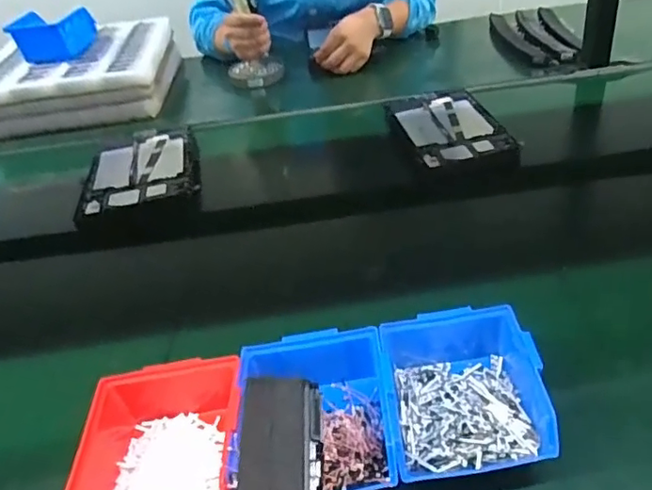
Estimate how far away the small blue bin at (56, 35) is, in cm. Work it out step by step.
Edges: (3, 32), (96, 23)
Real size ≈ 18.2 cm
Apparent size = √((96 - 3)² + (32 - 23)²) = 93 px
Focal length ≈ 550 px
Depth = focal length · real size / apparent size = 550 · 18.2 / 93 = 107.6 cm
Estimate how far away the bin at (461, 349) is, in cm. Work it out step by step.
Edges: (456, 308), (482, 473)
Real size ≈ 14.2 cm
Apparent size = √((482 - 456)² + (473 - 308)²) = 167 px
Depth = focal length · real size / apparent size = 550 · 14.2 / 167 = 46.8 cm
